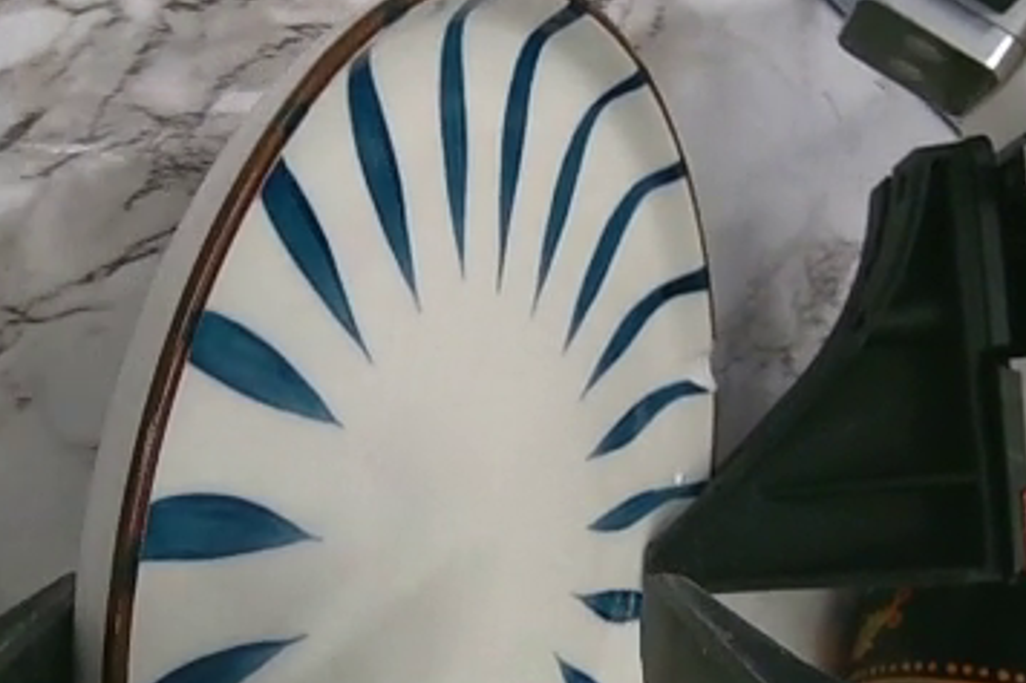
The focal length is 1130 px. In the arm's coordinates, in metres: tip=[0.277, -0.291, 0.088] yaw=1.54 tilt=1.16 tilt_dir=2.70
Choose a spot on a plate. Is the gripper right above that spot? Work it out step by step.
Plate: at (407, 427)
Where the gripper would land: (267, 604)
Gap right in the image ≈ 0.033 m
Gap up in the image ≈ 0.031 m
Image right, in the arm's axes = (cos(yaw), sin(yaw)) = (cos(1.54), sin(1.54)) = (0.031, 1.000)
Image up, in the arm's axes = (-sin(yaw), cos(yaw)) = (-1.000, 0.031)
Move = gap right × image right + gap up × image up = 0.033 × (0.031, 1.000) + 0.031 × (-1.000, 0.031) = (-0.030, 0.034) m
New position = tip + move = (0.277, -0.291) + (-0.030, 0.034) = (0.247, -0.257) m
Length of the move = √((-0.030)² + 0.034²) = 0.045 m
Lined up (within 0.02 m)? 0.045 ≥ 0.02, so no
